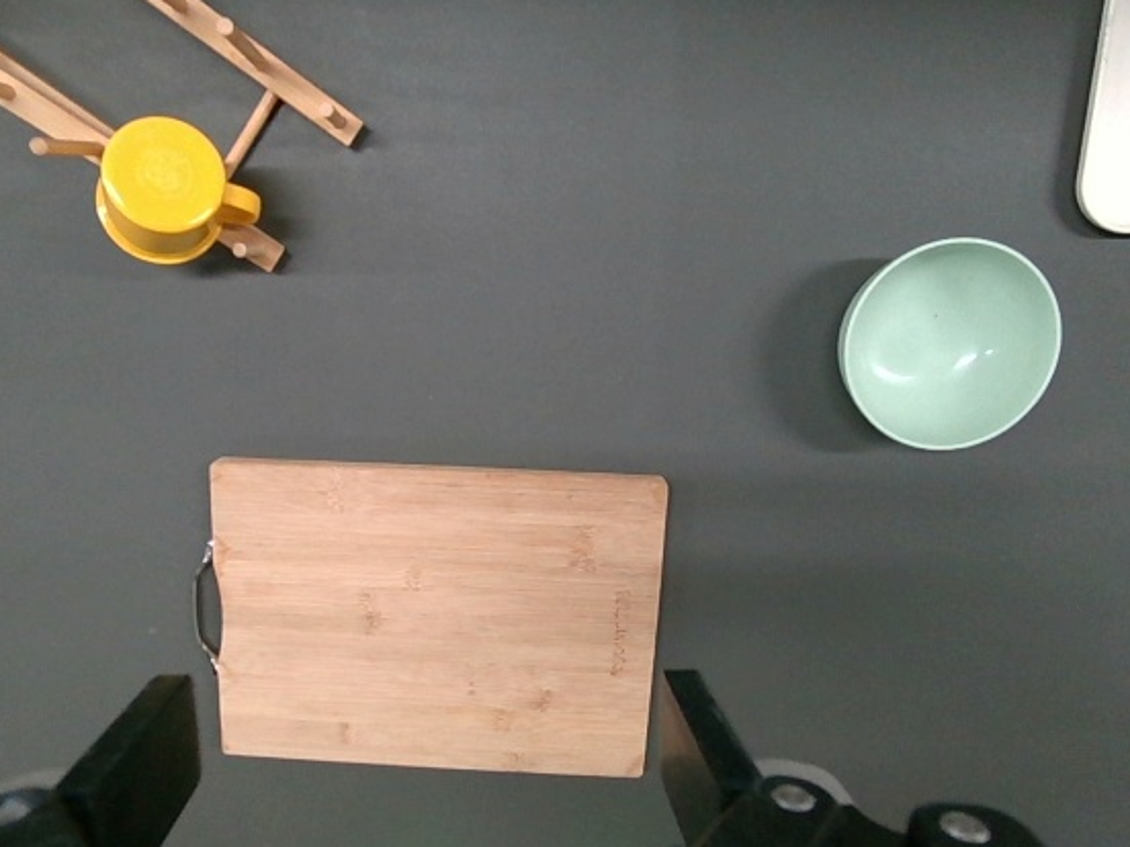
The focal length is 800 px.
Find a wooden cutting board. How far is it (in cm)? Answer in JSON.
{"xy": [426, 614], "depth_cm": 59.4}
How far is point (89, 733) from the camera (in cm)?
63.6
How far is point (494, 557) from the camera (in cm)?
58.3
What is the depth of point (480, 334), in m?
0.563
